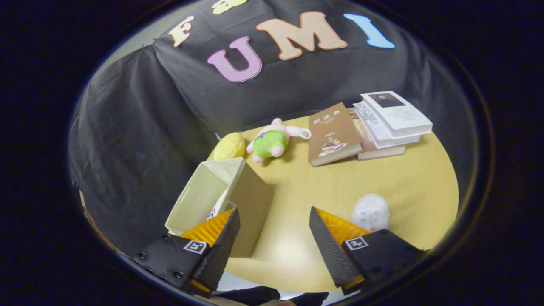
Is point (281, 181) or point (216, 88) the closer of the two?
point (281, 181)

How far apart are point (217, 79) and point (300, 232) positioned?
0.93 m

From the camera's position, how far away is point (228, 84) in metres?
0.68

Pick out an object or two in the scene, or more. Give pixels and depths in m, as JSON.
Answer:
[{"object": "table", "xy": [382, 187], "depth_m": 0.271}, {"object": "brown book", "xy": [333, 134], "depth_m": 0.402}, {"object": "storage box", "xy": [250, 199], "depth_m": 0.326}]

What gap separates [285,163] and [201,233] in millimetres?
416

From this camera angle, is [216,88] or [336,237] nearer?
[336,237]

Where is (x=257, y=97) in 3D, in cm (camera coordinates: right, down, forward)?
(-10.2, -40.6, 73.0)

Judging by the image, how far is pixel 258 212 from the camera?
346mm

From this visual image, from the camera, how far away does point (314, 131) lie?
484 mm

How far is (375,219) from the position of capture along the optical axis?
198mm

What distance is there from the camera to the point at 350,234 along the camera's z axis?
0.262 feet

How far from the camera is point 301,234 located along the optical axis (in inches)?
11.42

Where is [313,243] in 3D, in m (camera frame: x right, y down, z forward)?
(0.090, 0.227, 0.259)

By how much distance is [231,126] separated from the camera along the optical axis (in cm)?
93.1

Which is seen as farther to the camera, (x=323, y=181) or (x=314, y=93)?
(x=314, y=93)

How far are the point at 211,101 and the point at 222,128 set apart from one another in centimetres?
25.4

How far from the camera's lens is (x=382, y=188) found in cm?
27.0

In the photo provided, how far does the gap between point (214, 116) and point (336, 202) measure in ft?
3.06
